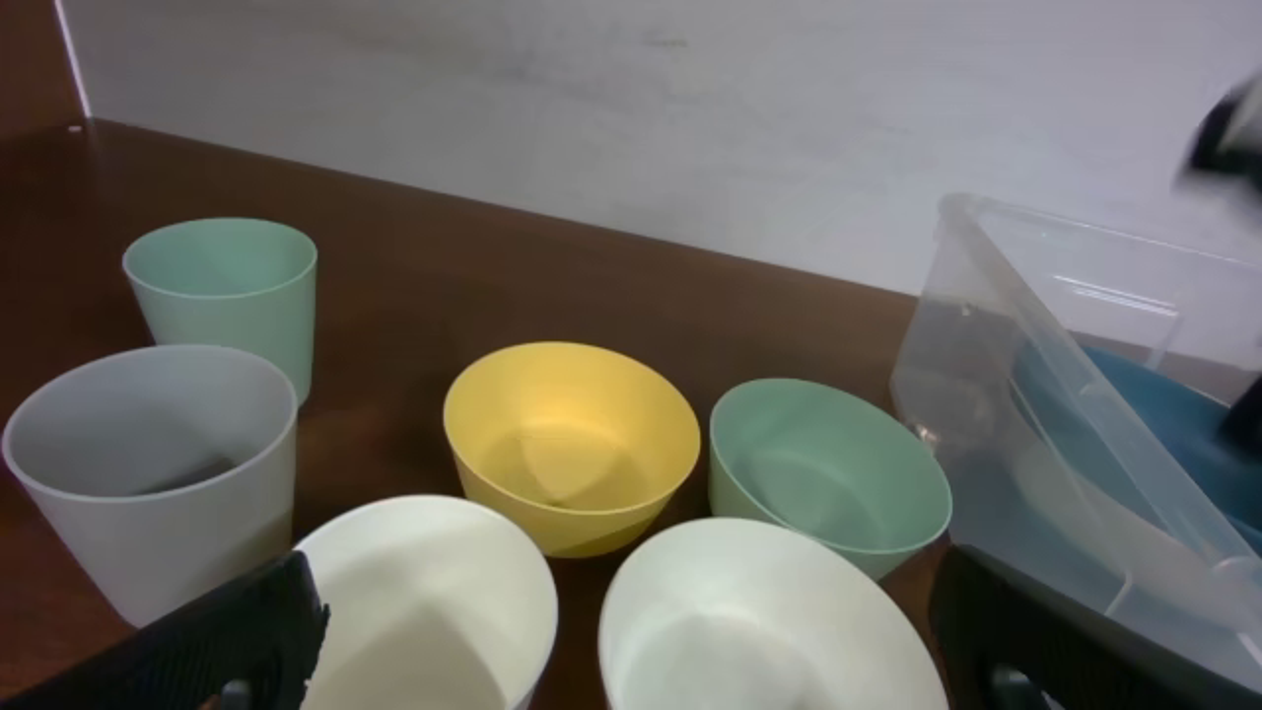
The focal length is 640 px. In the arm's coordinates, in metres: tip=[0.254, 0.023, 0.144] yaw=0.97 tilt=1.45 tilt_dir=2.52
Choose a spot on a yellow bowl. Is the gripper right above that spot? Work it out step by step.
Yellow bowl: pixel (572, 444)
Spot straight below the gripper: below the image
Gap right in the image ≈ -0.005 m
Gap up in the image ≈ 0.205 m
Image right, in the arm's axes = (cos(yaw), sin(yaw)) = (cos(0.97), sin(0.97)) = (0.565, 0.825)
Image up, in the arm's axes = (-sin(yaw), cos(yaw)) = (-0.825, 0.565)
Move = gap right × image right + gap up × image up = -0.005 × (0.565, 0.825) + 0.205 × (-0.825, 0.565) = (-0.172, 0.112) m
Goal = tip + move = (0.254, 0.023) + (-0.172, 0.112) = (0.082, 0.135) m
Distance to move = √((-0.172)² + 0.112²) = 0.205 m
Lined up (within 0.02 m)? 0.205 ≥ 0.02, so no
